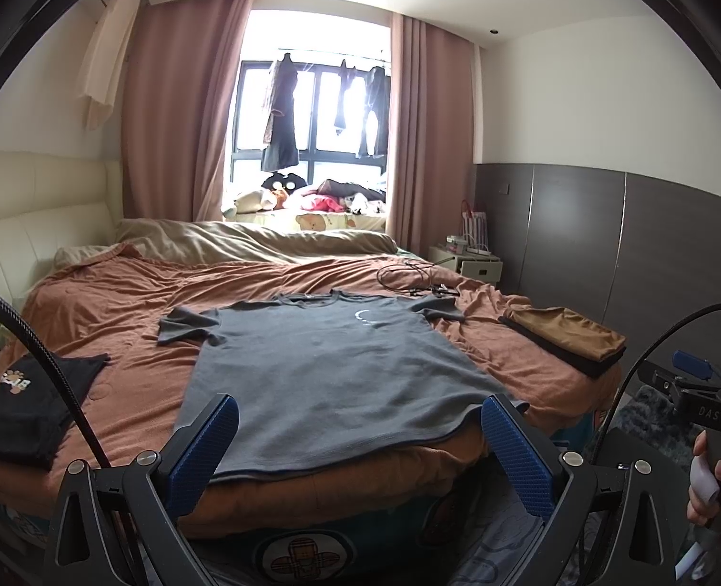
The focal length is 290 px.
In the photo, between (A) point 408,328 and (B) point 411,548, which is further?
(A) point 408,328

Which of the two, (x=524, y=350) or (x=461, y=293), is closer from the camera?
(x=524, y=350)

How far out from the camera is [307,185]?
2.401 meters

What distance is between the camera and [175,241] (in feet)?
3.850

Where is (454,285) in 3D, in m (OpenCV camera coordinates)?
(0.364, -0.033, 1.096)

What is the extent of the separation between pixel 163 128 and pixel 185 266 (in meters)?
1.087

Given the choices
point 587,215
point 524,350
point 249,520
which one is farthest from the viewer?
point 587,215

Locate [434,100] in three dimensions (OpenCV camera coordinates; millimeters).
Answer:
(550, -1434, 1794)

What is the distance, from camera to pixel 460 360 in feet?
1.819

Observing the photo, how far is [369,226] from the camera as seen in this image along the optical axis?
6.738ft

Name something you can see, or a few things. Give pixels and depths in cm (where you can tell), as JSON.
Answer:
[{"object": "window", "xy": [315, 117]}, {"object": "grey tee", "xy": [326, 374], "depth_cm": 50.4}, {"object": "wide bed", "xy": [116, 312], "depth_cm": 64.2}]

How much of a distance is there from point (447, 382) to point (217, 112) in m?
1.841

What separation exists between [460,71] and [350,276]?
6.798 feet

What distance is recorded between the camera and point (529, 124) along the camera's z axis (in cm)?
157.3

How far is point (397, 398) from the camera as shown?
0.443 meters

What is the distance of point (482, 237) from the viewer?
79.45 inches

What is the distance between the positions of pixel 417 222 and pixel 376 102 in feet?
3.845

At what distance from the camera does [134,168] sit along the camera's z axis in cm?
132.2
